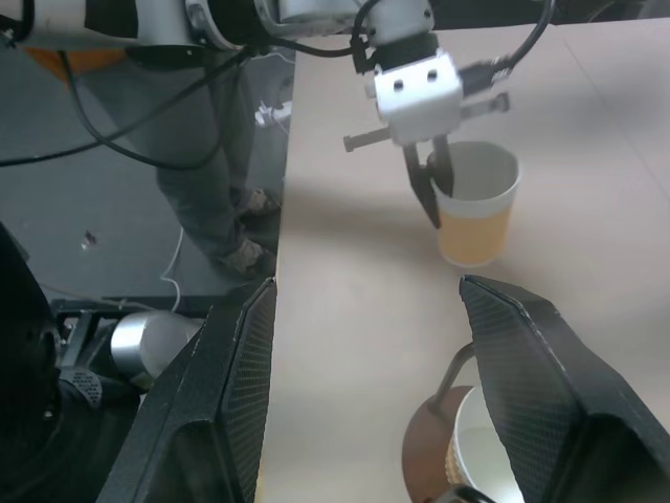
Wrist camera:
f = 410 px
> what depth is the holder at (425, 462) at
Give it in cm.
27.8
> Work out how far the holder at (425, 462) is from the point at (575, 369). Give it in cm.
24.9
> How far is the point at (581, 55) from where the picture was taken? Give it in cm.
55.6
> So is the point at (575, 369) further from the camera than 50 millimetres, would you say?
yes
